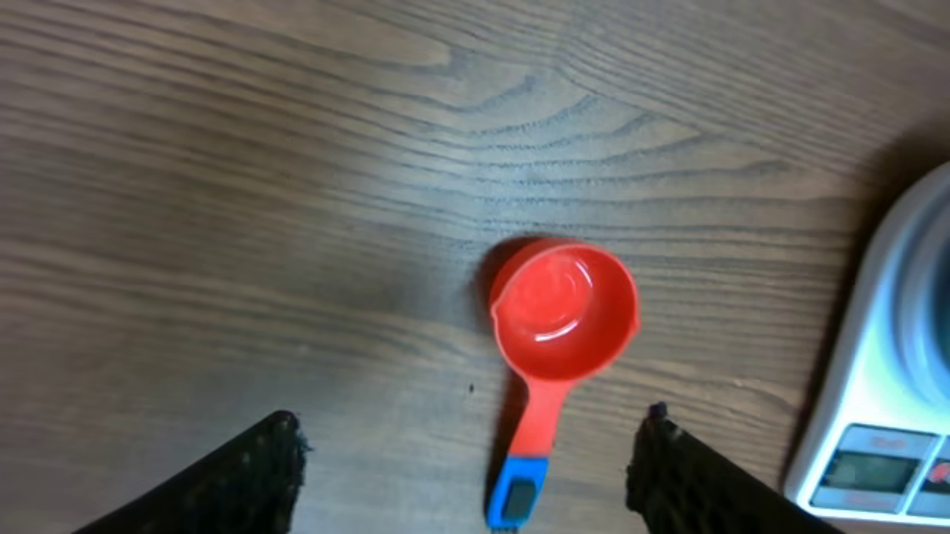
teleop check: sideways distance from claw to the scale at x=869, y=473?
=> right 22 centimetres
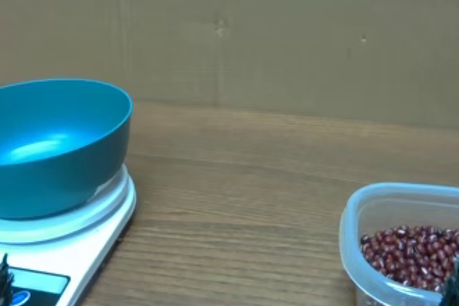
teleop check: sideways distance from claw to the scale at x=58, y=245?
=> left 13 centimetres
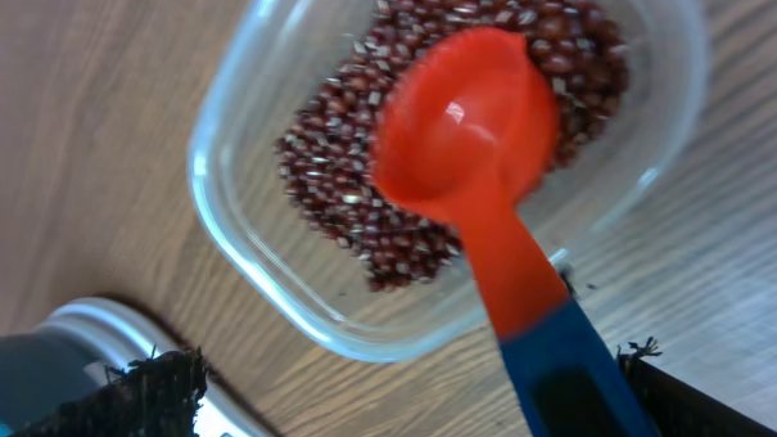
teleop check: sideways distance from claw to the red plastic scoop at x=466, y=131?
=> right 2 centimetres
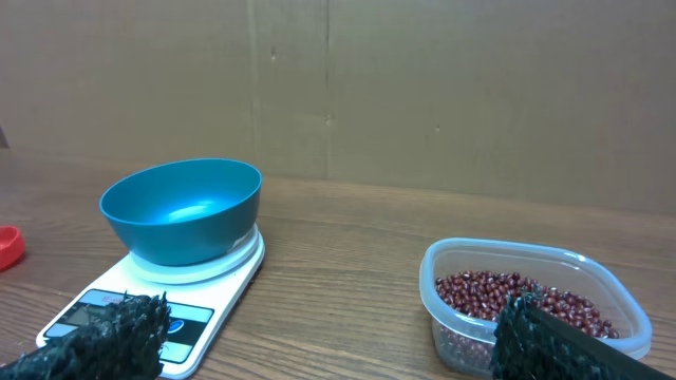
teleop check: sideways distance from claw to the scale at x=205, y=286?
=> left 13 centimetres
